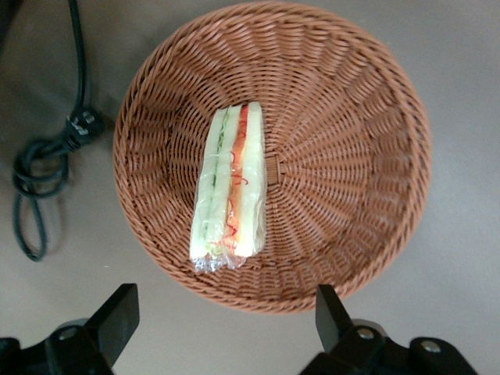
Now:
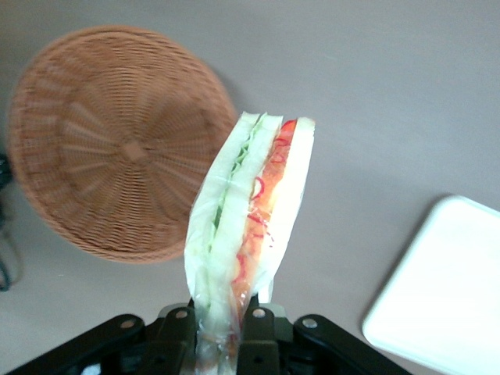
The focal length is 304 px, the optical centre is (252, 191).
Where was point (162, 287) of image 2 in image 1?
[219, 321]
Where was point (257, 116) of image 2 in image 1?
moved
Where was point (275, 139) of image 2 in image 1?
moved
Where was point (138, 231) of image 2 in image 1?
hidden
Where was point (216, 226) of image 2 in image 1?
moved
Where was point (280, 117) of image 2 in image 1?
moved
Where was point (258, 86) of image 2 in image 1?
[447, 145]
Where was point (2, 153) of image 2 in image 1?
[94, 107]
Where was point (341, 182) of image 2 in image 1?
[486, 287]
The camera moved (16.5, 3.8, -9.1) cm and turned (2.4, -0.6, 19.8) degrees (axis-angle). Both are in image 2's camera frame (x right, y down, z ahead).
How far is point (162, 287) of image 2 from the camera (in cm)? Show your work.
Same point in image 1: (219, 321)
Lens distortion: small
Without the rotation = (219, 321) rotated by (-2.4, 0.6, -19.8) degrees = (271, 339)
Shift in x = 271 - 162 = 109 px
Pixels from centre = 271 - 252 = 19 px
Depth = (focal length * move right - pixels from centre * move ahead) / shift = (304 * 16.5 - 19 * (-9.1)) / 109 = (5016 - (-172.9)) / 109 = 5188.9 / 109 = 47.6 cm
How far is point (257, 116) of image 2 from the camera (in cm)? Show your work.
Same point in image 1: it moved, so can't triangulate
Depth by eye ~ 16.0 cm
